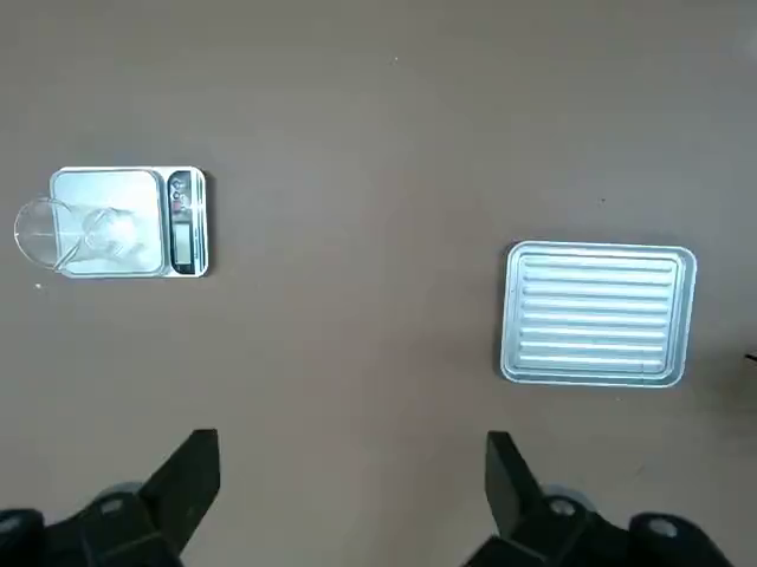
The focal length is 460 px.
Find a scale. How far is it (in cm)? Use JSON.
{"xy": [156, 203], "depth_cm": 61.2}
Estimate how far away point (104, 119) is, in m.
0.618
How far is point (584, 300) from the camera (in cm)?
63.5
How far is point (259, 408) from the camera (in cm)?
66.6
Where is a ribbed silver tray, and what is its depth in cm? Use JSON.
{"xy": [597, 313], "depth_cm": 63.8}
